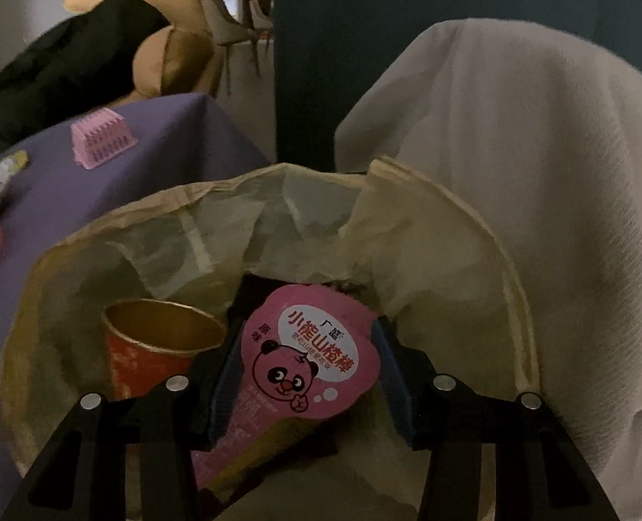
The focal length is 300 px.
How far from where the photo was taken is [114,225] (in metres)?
0.164

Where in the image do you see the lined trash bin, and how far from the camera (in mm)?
[502, 272], 82 mm

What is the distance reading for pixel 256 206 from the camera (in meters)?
0.202

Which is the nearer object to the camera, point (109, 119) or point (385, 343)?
point (385, 343)

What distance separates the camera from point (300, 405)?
0.099 meters

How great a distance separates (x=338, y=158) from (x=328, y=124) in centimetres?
4.2

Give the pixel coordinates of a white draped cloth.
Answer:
[531,154]

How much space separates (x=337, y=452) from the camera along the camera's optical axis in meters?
0.116

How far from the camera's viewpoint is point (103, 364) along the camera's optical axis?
0.458 feet

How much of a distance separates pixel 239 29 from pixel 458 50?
7.258 feet

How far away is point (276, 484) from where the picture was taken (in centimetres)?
10.4

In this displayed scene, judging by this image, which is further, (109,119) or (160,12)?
(160,12)

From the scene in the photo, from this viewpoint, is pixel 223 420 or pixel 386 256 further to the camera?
pixel 386 256

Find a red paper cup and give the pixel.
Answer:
[152, 347]

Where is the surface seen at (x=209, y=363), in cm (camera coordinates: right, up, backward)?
(-3.3, -3.2, -8.5)

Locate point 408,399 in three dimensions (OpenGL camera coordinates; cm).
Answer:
(2.3, -3.7, -7.3)

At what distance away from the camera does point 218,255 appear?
18.8 cm

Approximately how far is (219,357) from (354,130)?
0.966 feet

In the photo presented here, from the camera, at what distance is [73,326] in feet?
0.424

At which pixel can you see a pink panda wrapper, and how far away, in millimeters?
[309, 356], 106 millimeters

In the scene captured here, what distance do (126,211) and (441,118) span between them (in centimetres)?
19.6
